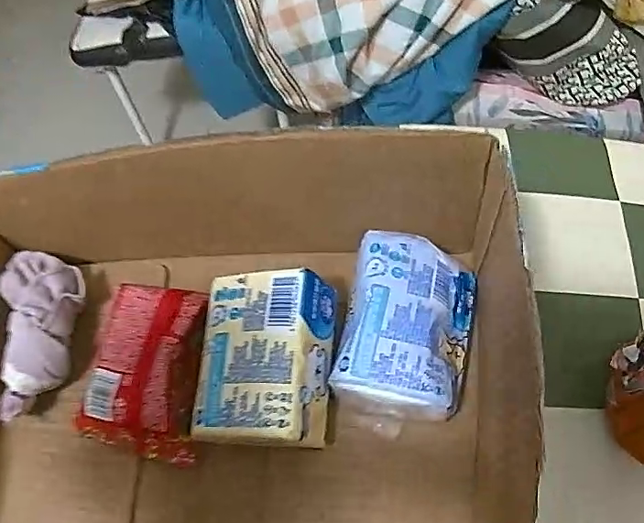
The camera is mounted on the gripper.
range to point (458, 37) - 80.3 cm
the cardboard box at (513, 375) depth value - 23.5 cm
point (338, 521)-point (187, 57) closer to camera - point (338, 521)
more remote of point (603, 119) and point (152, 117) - point (152, 117)
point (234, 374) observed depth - 28.2 cm
